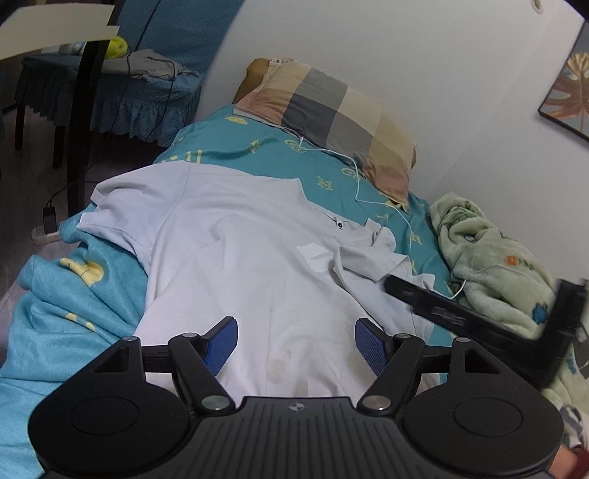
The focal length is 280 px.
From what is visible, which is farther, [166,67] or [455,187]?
[455,187]

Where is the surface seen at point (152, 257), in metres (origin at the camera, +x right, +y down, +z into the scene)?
(-0.144, -0.002, 0.248)

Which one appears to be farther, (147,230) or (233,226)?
(233,226)

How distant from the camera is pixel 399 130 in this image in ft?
3.378

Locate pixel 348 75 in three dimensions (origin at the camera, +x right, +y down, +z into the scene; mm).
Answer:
(228, -812, 1011)

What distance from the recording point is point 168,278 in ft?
0.803

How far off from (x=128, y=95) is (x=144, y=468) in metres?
0.984

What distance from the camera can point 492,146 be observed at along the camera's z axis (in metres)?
1.026

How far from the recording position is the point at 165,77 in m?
0.663

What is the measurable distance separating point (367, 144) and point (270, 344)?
892 mm

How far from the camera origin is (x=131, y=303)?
21.5 cm

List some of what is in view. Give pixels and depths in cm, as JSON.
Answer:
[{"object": "checked pillow", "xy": [331, 114], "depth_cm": 89.3}, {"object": "teal bed sheet", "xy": [265, 155], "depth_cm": 61.4}, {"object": "green fleece blanket", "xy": [493, 258], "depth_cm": 56.7}, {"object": "pale grey T-shirt", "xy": [236, 251], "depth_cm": 34.2}]

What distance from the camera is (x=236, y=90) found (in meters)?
1.059

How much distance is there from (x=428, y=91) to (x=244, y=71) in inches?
34.01

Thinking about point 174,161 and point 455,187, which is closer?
point 174,161

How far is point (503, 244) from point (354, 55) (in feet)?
3.185

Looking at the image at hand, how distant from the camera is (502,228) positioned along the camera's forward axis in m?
0.905

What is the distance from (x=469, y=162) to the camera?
116.5 centimetres
